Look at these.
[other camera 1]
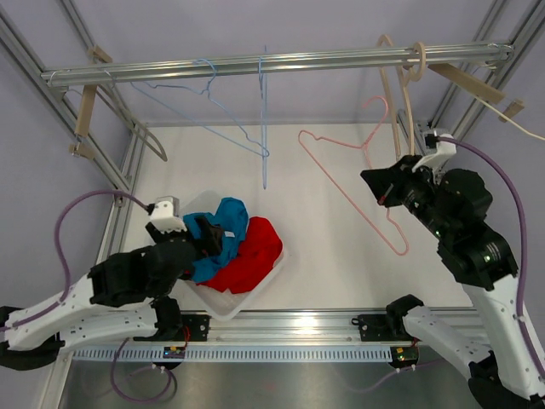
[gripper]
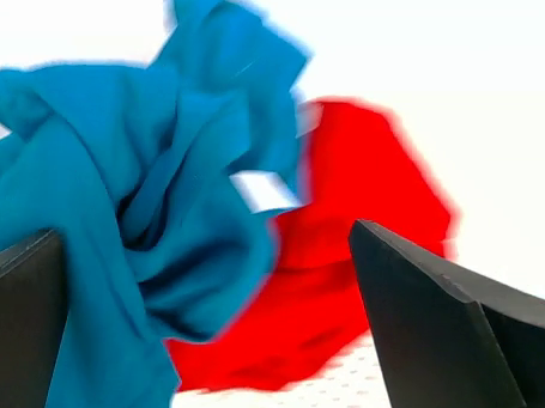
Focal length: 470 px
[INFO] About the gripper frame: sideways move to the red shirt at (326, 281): 0.07 m to the right
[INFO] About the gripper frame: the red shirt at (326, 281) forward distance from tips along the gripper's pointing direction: 0.05 m
